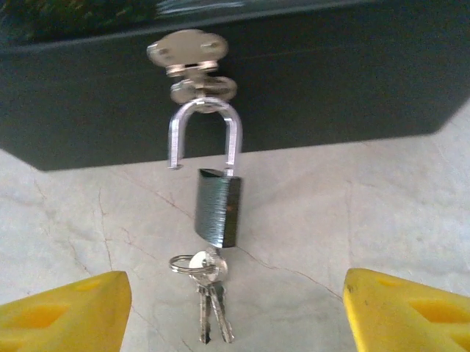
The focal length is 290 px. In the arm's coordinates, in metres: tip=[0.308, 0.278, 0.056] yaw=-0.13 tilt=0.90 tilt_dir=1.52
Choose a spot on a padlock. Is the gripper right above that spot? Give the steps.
Padlock: at (217, 213)
Going straight down, the gripper lands at: (245, 293)
Error right in the picture ≈ -0.009 m
Error up in the picture ≈ 0.028 m
Picture right, in the arm's axes = (cos(yaw), sin(yaw)) = (cos(-0.13), sin(-0.13)) = (0.992, -0.130)
Picture up, in the arm's axes = (-sin(yaw), cos(yaw)) = (0.130, 0.992)
Move = error right × picture right + error up × picture up = -0.009 × (0.992, -0.130) + 0.028 × (0.130, 0.992) = (-0.005, 0.029) m
Target = tip + move = (0.308, 0.278) + (-0.005, 0.029) = (0.303, 0.307) m
Length of the move = √((-0.005)² + 0.029²) = 0.029 m
Lined up (within 0.02 m)? 0.029 ≥ 0.02, so no
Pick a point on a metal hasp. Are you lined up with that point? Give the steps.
Metal hasp: at (187, 50)
Going straight down, the gripper lands at: (245, 293)
Error right in the picture ≈ -0.012 m
Error up in the picture ≈ 0.066 m
Picture right, in the arm's axes = (cos(yaw), sin(yaw)) = (cos(-0.13), sin(-0.13)) = (0.992, -0.130)
Picture up, in the arm's axes = (-sin(yaw), cos(yaw)) = (0.130, 0.992)
Move = error right × picture right + error up × picture up = -0.012 × (0.992, -0.130) + 0.066 × (0.130, 0.992) = (-0.003, 0.067) m
Target = tip + move = (0.308, 0.278) + (-0.003, 0.067) = (0.305, 0.345) m
Length of the move = √((-0.003)² + 0.067²) = 0.067 m
Lined up (within 0.02 m)? 0.067 ≥ 0.02, so no
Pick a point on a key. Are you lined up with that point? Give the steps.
Key: at (204, 264)
Going straight down, the gripper lands at: (245, 293)
Error right in the picture ≈ -0.020 m
Error up in the picture ≈ 0.013 m
Picture right, in the arm's axes = (cos(yaw), sin(yaw)) = (cos(-0.13), sin(-0.13)) = (0.992, -0.130)
Picture up, in the arm's axes = (-sin(yaw), cos(yaw)) = (0.130, 0.992)
Move = error right × picture right + error up × picture up = -0.020 × (0.992, -0.130) + 0.013 × (0.130, 0.992) = (-0.018, 0.015) m
Target = tip + move = (0.308, 0.278) + (-0.018, 0.015) = (0.290, 0.293) m
Length of the move = √((-0.018)² + 0.015²) = 0.023 m
Lined up (within 0.02 m)? 0.023 ≥ 0.02, so no
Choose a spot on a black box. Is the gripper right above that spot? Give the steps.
Black box: at (330, 81)
Going straight down, the gripper lands at: (245, 293)
Error right in the picture ≈ 0.038 m
Error up in the picture ≈ 0.072 m
Picture right, in the arm's axes = (cos(yaw), sin(yaw)) = (cos(-0.13), sin(-0.13)) = (0.992, -0.130)
Picture up, in the arm's axes = (-sin(yaw), cos(yaw)) = (0.130, 0.992)
Move = error right × picture right + error up × picture up = 0.038 × (0.992, -0.130) + 0.072 × (0.130, 0.992) = (0.047, 0.066) m
Target = tip + move = (0.308, 0.278) + (0.047, 0.066) = (0.355, 0.344) m
Length of the move = √(0.047² + 0.066²) = 0.081 m
Lined up (within 0.02 m)? 0.081 ≥ 0.02, so no
